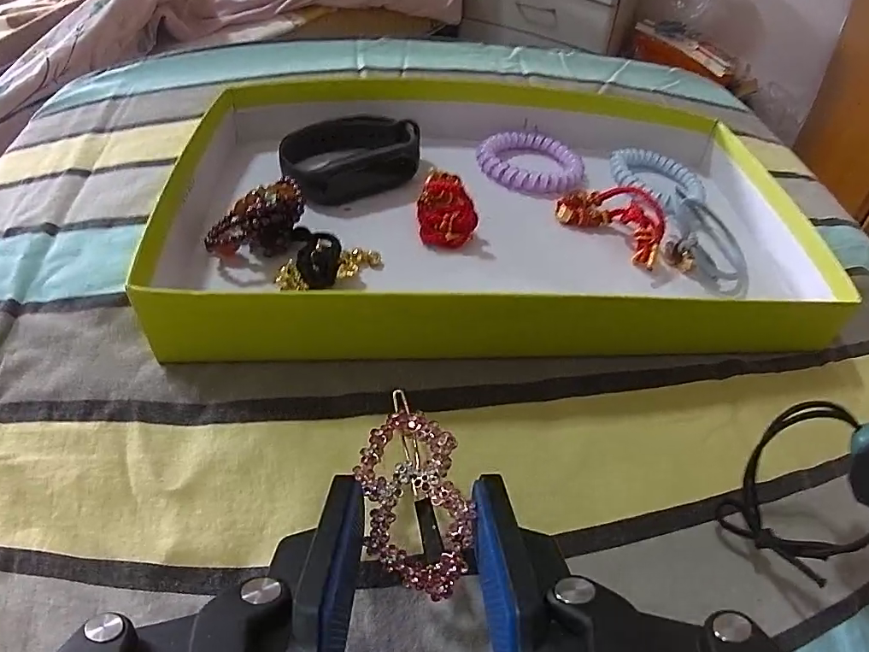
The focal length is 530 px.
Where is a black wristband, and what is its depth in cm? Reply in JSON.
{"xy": [349, 159], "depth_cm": 20.4}
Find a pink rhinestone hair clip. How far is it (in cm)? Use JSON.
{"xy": [413, 500], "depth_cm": 13.0}
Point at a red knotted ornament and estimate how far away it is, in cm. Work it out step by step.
Position in the image: (448, 208)
Opposite edges: (416, 210), (476, 210)
Size in the image = 476 − 416 = 60 px
Real size ≈ 2.3 cm
Distance = focal length × real size ÷ size in the image = 530 × 2.3 ÷ 60 = 20.3 cm
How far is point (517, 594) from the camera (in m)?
0.077
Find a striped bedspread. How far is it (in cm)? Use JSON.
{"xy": [85, 456], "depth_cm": 13.5}
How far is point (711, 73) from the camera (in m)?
1.098
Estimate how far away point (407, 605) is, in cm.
12.2
